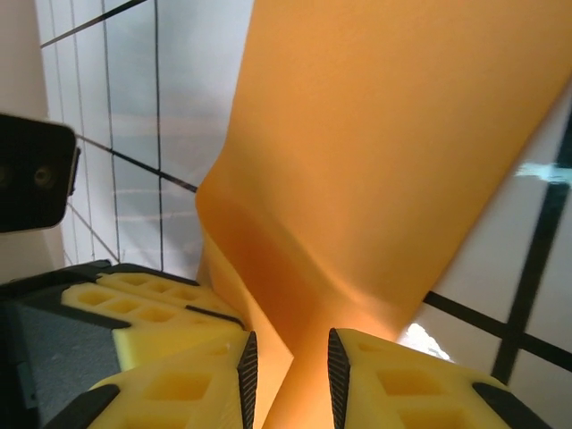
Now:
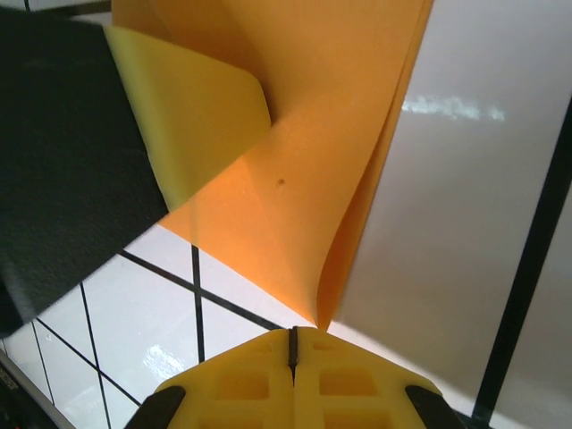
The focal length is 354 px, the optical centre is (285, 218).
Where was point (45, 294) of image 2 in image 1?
moved
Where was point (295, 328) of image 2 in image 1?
on the gripper
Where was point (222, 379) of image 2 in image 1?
on the gripper
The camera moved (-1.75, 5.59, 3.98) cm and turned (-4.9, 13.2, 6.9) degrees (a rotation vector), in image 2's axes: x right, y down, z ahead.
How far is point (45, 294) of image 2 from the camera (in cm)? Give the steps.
Match in image 1: it moved, so can't triangulate
Estimated depth ≈ 6.5 cm
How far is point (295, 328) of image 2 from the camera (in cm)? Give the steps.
Match in image 1: it moves with the camera, so can't triangulate
Estimated depth ≈ 8.9 cm
